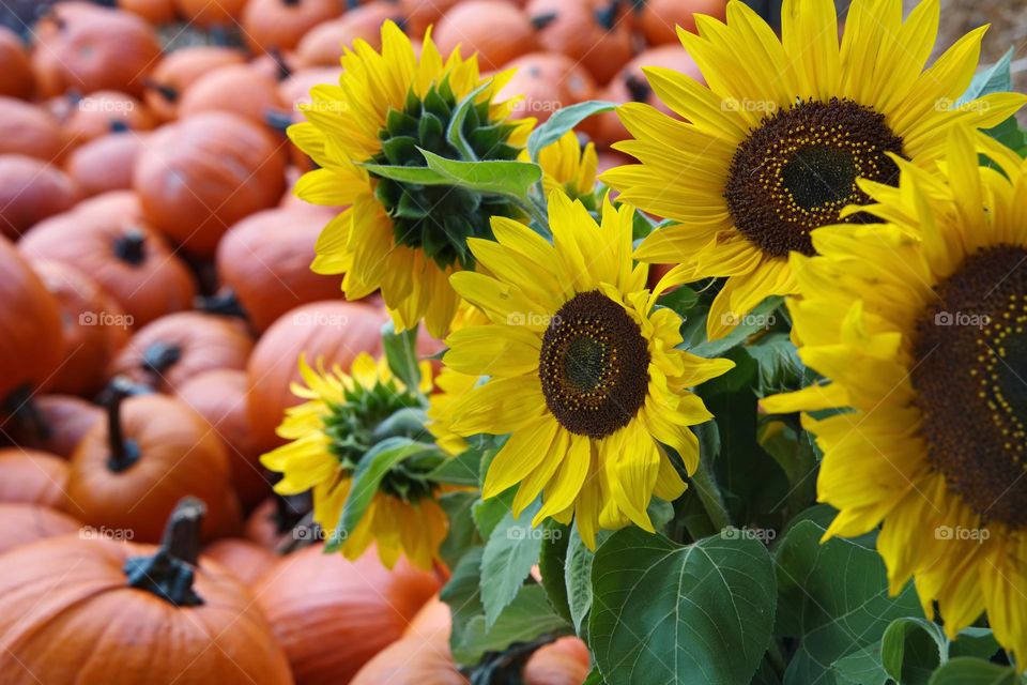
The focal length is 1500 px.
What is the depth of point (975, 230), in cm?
57.8
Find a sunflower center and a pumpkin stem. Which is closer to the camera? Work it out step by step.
Sunflower center: at (439, 202), depth ≈ 74.1 cm
Pumpkin stem: at (172, 558), depth ≈ 106.2 cm
Depths: 74.1 < 106.2
Closer: sunflower center
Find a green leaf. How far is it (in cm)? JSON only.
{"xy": [508, 560], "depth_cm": 74.6}
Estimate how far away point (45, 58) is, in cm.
252.6
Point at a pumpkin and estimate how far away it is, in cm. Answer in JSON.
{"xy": [118, 256], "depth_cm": 183.1}
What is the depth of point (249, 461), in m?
1.573
